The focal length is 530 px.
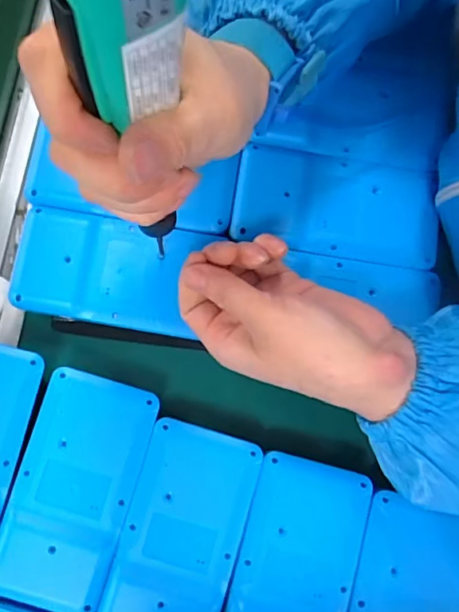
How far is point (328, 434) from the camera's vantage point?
14.04 inches

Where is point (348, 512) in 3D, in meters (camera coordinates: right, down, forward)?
(0.072, 0.126, 0.324)

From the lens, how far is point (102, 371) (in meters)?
0.35

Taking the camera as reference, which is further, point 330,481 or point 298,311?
point 330,481

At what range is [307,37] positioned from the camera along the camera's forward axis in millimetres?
263

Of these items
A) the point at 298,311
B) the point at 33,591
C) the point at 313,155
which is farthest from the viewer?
the point at 313,155

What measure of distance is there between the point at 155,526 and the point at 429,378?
6.96 inches

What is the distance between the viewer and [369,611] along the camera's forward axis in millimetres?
315

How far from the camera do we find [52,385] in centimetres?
31.8

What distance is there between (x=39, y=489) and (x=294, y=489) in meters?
0.15

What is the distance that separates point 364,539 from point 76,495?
0.576ft

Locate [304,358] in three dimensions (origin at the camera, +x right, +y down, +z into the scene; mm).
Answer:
(36, 27, 266)

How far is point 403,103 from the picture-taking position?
377 millimetres

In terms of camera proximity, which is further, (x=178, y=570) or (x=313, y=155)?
(x=313, y=155)

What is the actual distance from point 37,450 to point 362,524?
202mm

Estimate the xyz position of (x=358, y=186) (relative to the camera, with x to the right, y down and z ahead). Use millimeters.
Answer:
(86, -79, 365)

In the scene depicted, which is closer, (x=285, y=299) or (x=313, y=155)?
(x=285, y=299)

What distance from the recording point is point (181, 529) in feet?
1.02

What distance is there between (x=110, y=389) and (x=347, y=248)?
7.02 inches

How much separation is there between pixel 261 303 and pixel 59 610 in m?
0.21

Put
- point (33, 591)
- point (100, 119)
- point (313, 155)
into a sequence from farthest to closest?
1. point (313, 155)
2. point (33, 591)
3. point (100, 119)

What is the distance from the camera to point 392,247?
35.8 cm

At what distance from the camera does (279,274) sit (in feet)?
1.04
